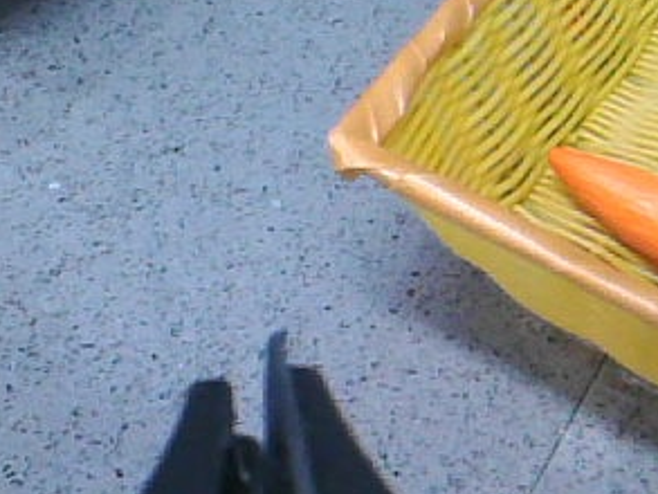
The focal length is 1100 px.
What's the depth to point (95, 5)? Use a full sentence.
Point (95, 5) has a depth from the camera of 45.0 cm.
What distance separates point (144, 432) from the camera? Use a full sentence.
The depth of point (144, 432) is 33.6 cm.
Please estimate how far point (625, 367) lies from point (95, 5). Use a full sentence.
Point (625, 367) and point (95, 5) are 25.1 cm apart.
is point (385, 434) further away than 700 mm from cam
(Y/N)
N
